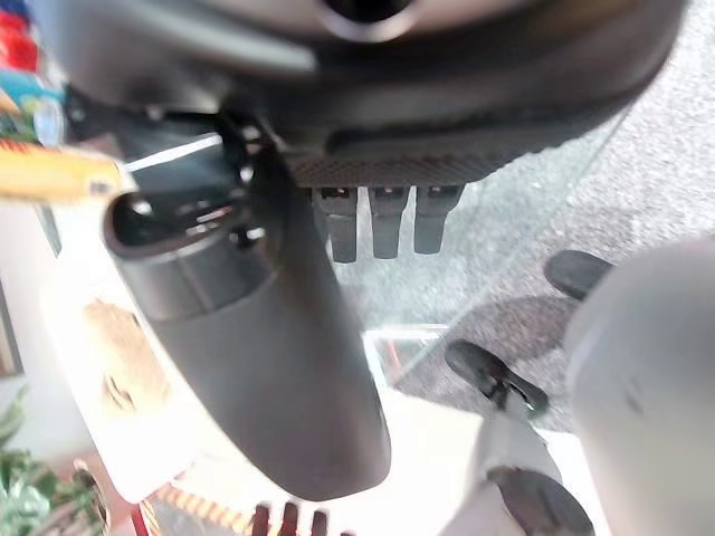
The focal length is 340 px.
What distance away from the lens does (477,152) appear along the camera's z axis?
0.065 metres

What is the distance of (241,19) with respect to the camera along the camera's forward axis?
41mm

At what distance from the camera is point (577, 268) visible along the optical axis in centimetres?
53.0

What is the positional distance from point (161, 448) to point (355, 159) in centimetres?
62.0

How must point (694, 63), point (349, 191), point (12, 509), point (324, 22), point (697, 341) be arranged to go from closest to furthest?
point (324, 22), point (349, 191), point (697, 341), point (694, 63), point (12, 509)

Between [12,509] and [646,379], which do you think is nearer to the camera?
[646,379]

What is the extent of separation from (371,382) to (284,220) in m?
0.056

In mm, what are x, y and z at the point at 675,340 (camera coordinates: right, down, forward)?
(164, 32, 171)

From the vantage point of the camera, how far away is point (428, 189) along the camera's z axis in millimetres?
103

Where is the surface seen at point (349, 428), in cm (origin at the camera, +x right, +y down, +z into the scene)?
(-0.1, 3.9, 8.9)

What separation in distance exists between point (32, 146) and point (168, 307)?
1.998ft

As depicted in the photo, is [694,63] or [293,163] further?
[694,63]

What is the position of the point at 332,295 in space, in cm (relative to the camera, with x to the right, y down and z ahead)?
(-0.5, 0.4, 7.8)

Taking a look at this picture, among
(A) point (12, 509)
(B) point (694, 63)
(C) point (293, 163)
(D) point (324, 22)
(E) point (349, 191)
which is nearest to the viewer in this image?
(D) point (324, 22)

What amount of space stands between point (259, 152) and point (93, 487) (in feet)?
4.516

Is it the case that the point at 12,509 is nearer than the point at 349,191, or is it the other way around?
the point at 349,191

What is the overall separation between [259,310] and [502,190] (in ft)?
2.004

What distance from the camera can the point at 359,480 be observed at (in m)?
0.099

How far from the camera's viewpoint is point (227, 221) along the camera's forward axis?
0.056 m

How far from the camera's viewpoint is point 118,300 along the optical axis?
0.525m

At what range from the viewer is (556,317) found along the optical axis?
581 millimetres

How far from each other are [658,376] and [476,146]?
187 mm

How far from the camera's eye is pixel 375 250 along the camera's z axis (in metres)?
0.138
